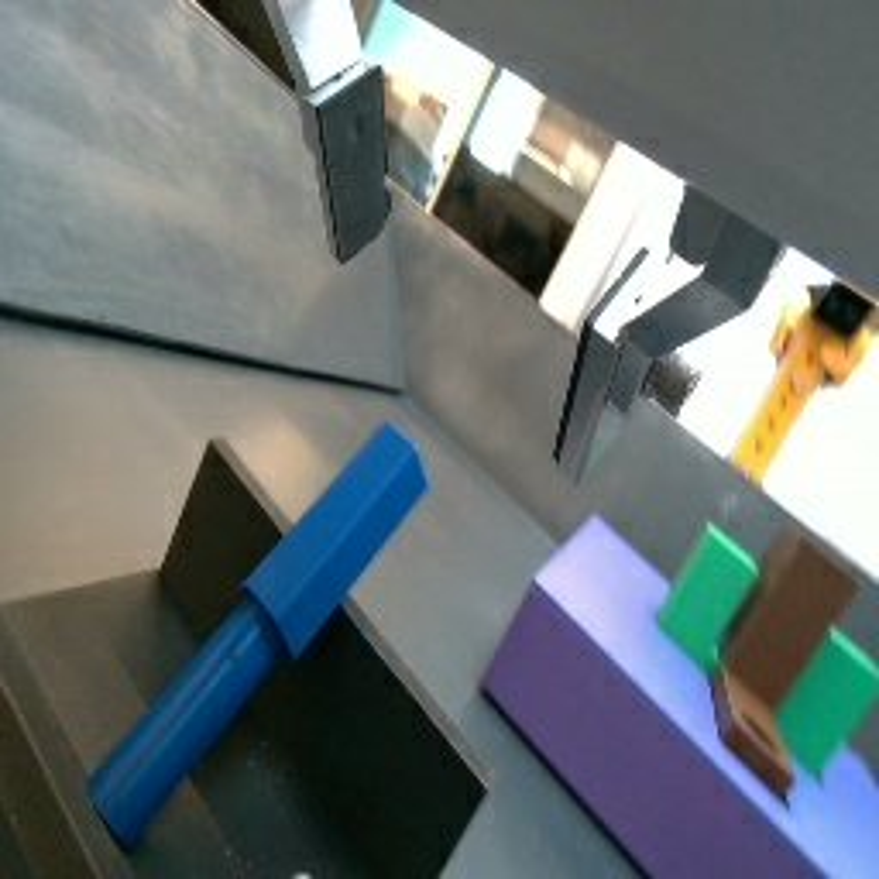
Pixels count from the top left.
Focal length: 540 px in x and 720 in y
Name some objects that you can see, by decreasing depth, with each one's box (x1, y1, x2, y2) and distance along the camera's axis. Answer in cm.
green block: [659, 522, 759, 673], 31.1 cm
green block: [779, 628, 879, 776], 28.8 cm
brown block: [724, 529, 855, 711], 28.4 cm
brown block: [711, 666, 793, 800], 24.9 cm
purple box: [484, 518, 879, 879], 24.5 cm
blue plastic hammer: [86, 426, 426, 848], 13.1 cm

